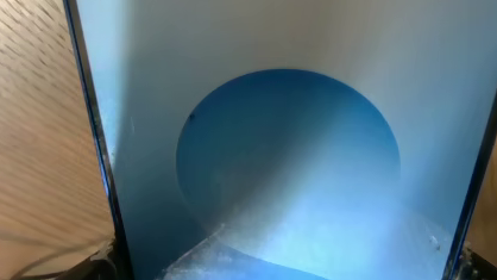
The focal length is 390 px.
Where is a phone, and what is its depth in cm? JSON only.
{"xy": [299, 43], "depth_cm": 6.7}
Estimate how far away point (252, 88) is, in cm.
7.1
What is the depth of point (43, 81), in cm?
14.4
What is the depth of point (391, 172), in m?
0.08
